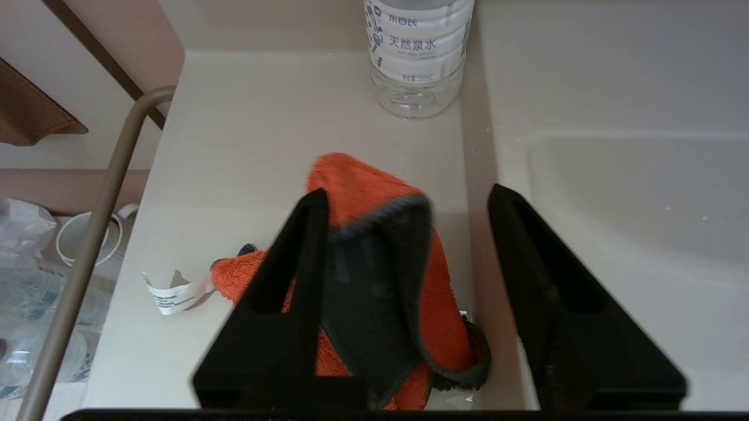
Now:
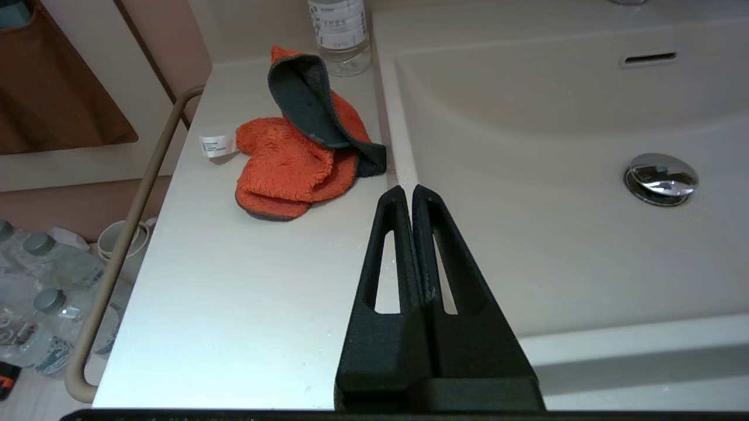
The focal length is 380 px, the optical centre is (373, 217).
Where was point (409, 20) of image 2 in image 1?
[545, 31]
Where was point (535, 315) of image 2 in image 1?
out of view
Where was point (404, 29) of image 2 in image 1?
[538, 57]
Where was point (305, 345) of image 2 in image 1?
out of view
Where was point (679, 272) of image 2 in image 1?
out of view
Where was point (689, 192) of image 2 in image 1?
out of view
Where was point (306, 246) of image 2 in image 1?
out of view
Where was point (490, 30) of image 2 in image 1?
[705, 80]
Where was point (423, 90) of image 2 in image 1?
[557, 189]
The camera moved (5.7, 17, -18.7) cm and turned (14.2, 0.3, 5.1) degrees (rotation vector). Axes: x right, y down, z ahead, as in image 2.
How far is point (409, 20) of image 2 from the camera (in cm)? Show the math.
Match in image 1: (545, 31)
Lens distortion: small
Corrected for the turn = (545, 31) rotated by (-14.2, -0.3, -5.1) degrees = (516, 125)
Disparity in x = 516 - 409 = 107 px
Pixels from centre = 516 - 373 = 143 px
Depth = (focal length × move right - pixels from centre × move ahead) / disparity = (380 × 5.7 - 143 × (-18.7)) / 107 = (2166 - (-2674.1)) / 107 = 4840.1 / 107 = 45.2 cm
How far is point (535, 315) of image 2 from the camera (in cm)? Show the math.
Match in image 1: out of view, so can't triangulate
Depth by eye ≈ 31.3 cm
